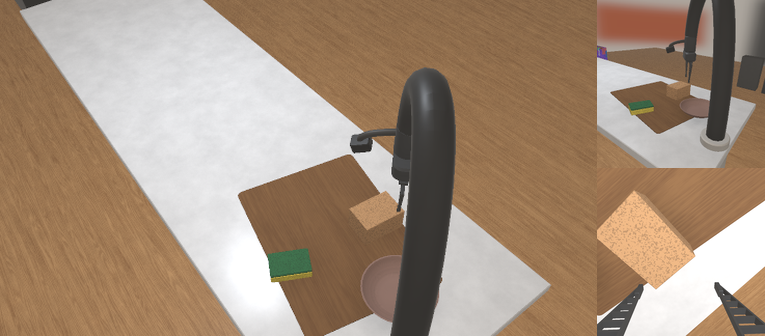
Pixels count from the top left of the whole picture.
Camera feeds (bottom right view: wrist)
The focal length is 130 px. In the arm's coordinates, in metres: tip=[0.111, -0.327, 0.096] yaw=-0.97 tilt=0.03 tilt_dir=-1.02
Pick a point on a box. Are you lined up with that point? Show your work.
Box: pixel (645, 240)
Where the gripper would land: (677, 261)
Error right in the picture ≈ -0.036 m
Error up in the picture ≈ 0.053 m
Picture right, in the arm's axes = (cos(yaw), sin(yaw)) = (cos(-0.97), sin(-0.97)) = (0.565, -0.825)
Picture up, in the arm's axes = (-sin(yaw), cos(yaw)) = (0.825, 0.565)
Move = error right · picture right + error up · picture up = -0.036 · (0.565, -0.825) + 0.053 · (0.825, 0.565) = (0.023, 0.060) m
Target = tip + move = (0.111, -0.327) + (0.023, 0.060) = (0.134, -0.267) m
Length of the move = √(0.023² + 0.060²) = 0.064 m
Lined up (within 0.02 m)? 0.064 ≥ 0.02, so no
